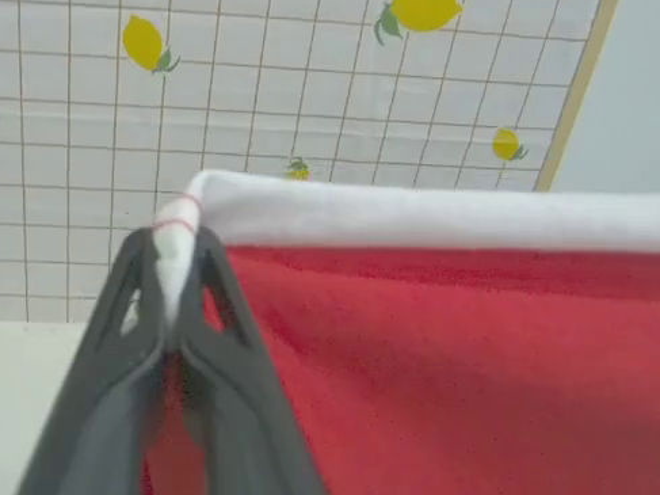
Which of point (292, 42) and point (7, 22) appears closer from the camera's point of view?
point (7, 22)

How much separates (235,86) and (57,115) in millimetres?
187

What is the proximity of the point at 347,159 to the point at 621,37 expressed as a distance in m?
0.448

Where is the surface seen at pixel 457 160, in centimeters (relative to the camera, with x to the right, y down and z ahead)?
(13.7, -10.0, 79.2)

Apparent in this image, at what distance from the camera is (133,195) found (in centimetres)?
70.2

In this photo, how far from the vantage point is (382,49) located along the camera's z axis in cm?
70.0

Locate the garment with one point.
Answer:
[638,444]

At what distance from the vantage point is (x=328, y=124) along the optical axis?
72.5cm

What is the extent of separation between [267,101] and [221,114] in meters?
0.050

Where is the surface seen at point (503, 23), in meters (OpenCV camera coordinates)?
(0.172, -0.230, 0.724)

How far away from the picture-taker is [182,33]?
24.69 inches

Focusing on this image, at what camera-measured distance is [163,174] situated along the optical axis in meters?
0.699

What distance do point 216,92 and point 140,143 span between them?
0.315ft

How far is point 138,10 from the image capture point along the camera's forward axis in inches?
23.72

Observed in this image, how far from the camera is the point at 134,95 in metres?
0.644

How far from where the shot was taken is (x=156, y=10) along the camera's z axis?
608 mm
